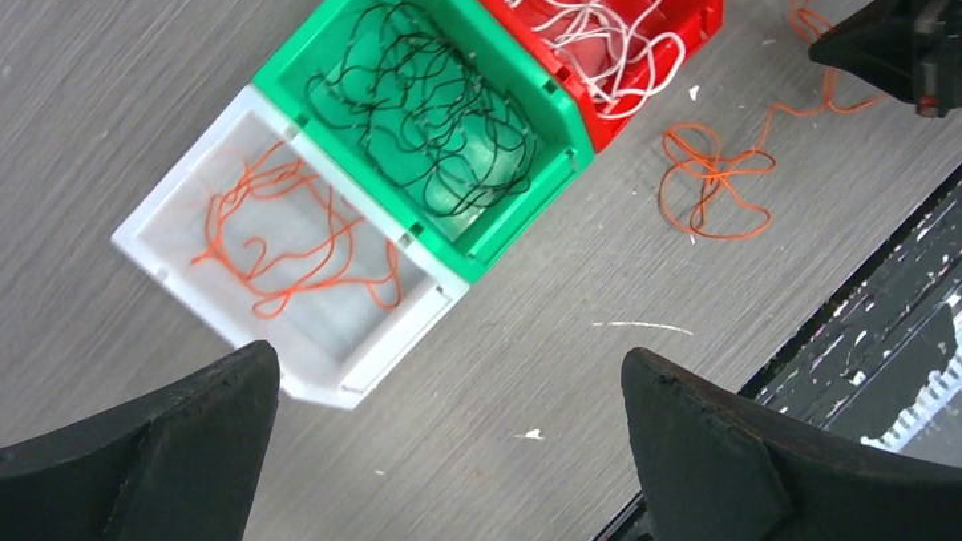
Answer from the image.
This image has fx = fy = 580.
Does the red bin near (699,13) lie left or right of the jaws?
Hmm, right.
what's the side-to-side gap from the fingers to the green bin near (292,60)
Roughly 8.8 centimeters to the left.
Fingertips: closer than 10 centimeters to the white bin near (146,237)? True or false?
false
How far is the green bin near (292,60) from where the picture was taken?
That's 31.6 centimeters.
